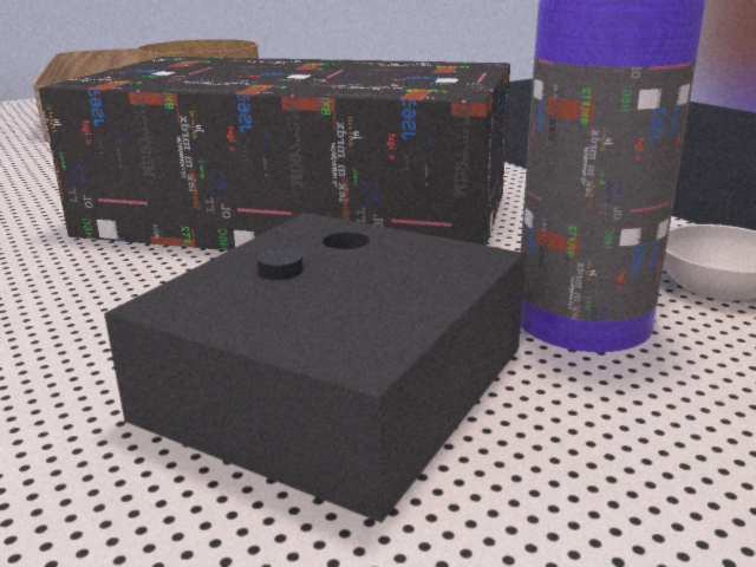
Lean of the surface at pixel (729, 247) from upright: 30 deg
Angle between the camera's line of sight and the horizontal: 24 deg
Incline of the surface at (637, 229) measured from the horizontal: 90 deg
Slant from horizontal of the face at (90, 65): 90 deg
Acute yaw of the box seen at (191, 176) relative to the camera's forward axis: 75 deg
